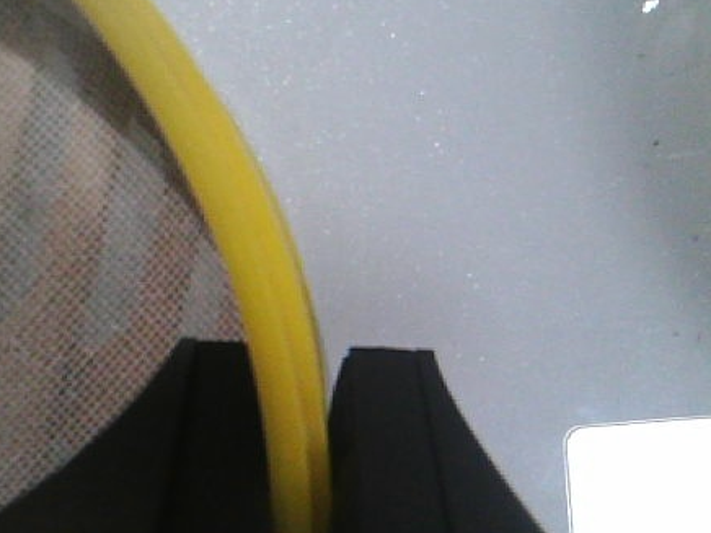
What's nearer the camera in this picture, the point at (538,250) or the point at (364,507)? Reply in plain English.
Depth-wise, of the point at (538,250) and the point at (364,507), the nearer is the point at (364,507).
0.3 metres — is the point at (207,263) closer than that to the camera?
yes
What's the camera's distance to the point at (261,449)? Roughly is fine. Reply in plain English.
The range from the camera to the point at (261,449) is 0.09 metres.
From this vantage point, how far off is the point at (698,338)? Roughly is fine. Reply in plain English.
Looking through the camera, the point at (698,338) is about 0.16 metres away.
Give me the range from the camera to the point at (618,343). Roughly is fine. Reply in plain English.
From the lens, the point at (618,343) is about 0.16 metres away.
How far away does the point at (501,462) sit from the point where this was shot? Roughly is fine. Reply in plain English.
From the lens, the point at (501,462) is about 0.16 metres away.
